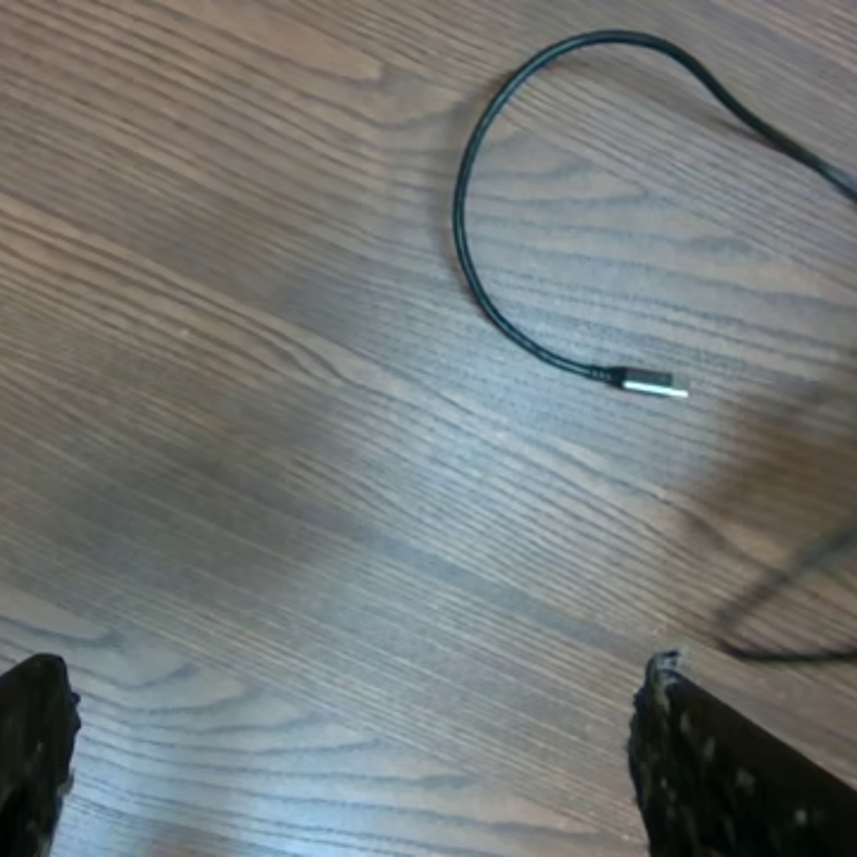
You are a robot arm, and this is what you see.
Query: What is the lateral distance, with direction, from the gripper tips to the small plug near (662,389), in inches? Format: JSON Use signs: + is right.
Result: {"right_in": 5.4}
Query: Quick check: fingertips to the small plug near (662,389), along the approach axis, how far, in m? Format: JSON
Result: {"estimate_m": 0.258}
